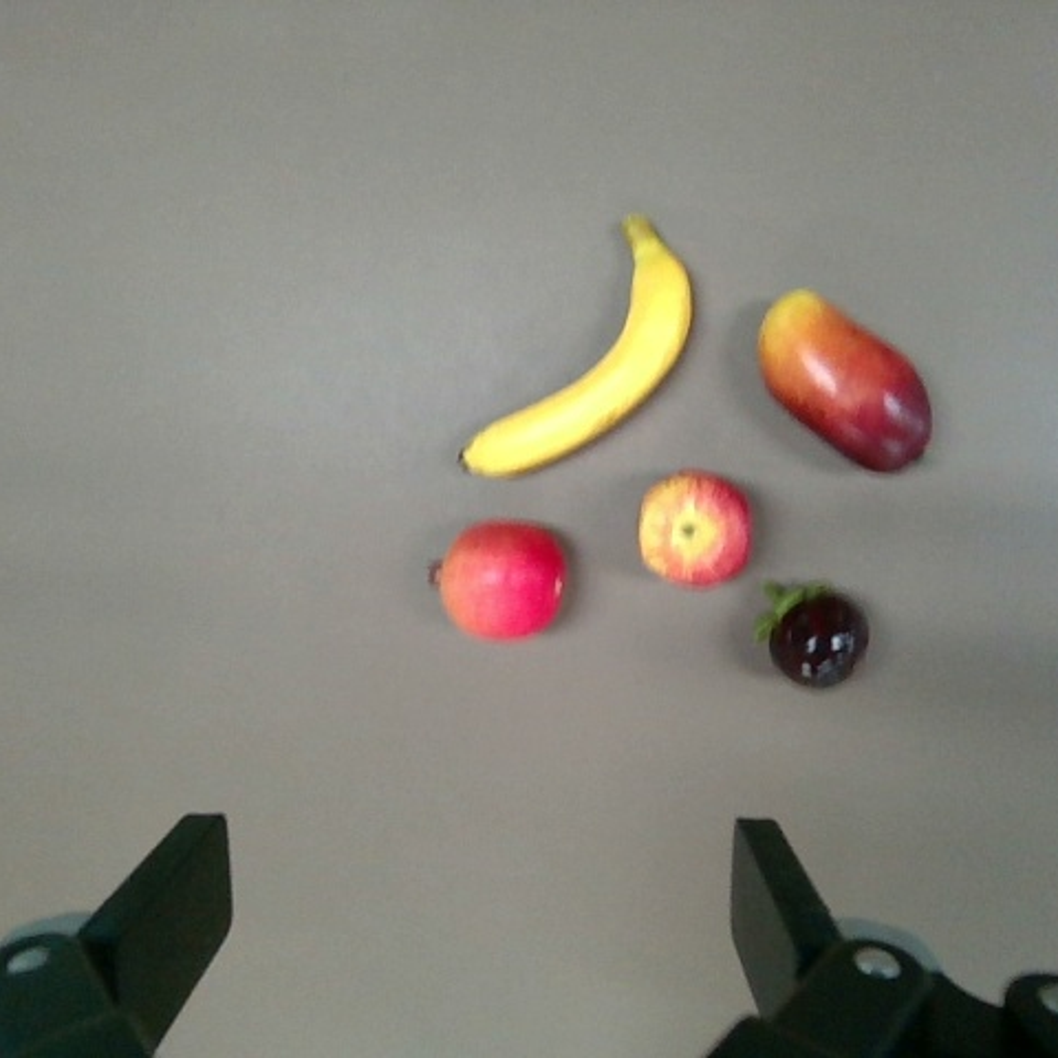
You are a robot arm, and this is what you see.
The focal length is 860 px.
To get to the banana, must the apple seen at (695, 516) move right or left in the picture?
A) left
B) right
A
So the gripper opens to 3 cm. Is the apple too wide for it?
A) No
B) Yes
B
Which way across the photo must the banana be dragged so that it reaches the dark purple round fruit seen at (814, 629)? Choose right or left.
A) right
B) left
A
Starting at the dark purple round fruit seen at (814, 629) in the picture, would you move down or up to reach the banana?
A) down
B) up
B
